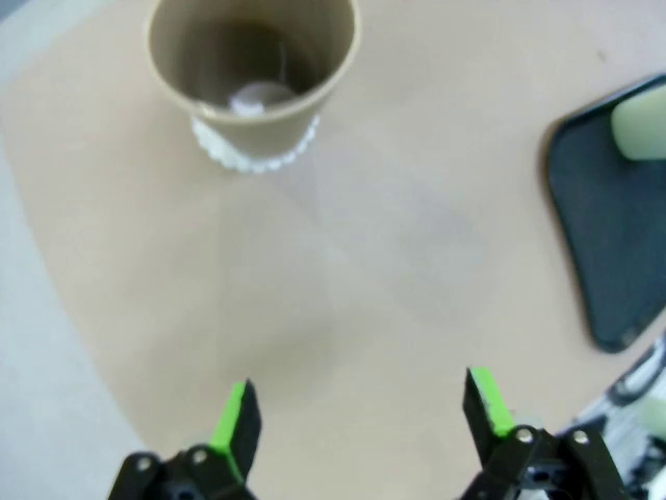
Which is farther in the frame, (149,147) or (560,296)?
(560,296)

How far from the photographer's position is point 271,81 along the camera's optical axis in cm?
27.1

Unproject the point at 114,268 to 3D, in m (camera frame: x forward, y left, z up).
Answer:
(0.273, 0.175, -0.009)

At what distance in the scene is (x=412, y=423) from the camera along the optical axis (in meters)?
0.316

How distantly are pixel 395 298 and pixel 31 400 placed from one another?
36.3 centimetres

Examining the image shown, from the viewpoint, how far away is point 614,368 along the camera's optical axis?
0.347 meters

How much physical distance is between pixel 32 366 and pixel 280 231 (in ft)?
0.889

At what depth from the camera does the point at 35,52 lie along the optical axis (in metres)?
0.244

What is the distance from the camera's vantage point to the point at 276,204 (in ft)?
0.937

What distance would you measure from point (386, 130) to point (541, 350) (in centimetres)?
25.5

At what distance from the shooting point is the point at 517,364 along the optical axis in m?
0.326

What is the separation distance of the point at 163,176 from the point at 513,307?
319 millimetres

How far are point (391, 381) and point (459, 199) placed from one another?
0.536 ft

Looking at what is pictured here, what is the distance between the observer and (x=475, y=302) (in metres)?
0.313

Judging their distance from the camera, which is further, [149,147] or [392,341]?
[392,341]

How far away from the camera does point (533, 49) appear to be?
0.303 metres

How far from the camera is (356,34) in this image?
0.422 ft

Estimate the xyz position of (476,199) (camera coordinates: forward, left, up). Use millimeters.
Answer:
(306, -122, 48)

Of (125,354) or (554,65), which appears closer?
(125,354)

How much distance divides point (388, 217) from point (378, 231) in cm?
1.4

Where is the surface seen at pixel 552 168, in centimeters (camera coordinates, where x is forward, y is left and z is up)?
(30.2, -20.0, 8.1)
